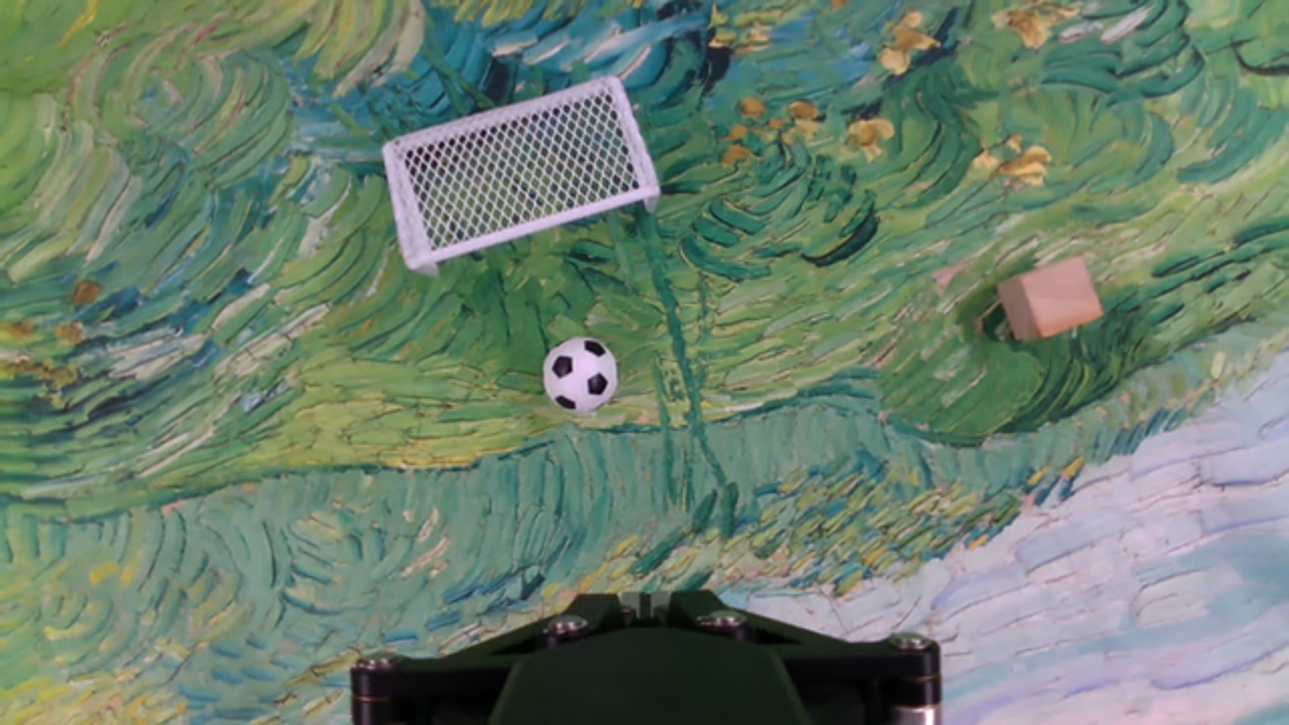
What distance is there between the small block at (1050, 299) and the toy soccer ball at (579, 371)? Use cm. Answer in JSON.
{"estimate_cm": 21.9}
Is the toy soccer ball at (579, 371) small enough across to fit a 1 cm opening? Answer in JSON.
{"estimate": false}
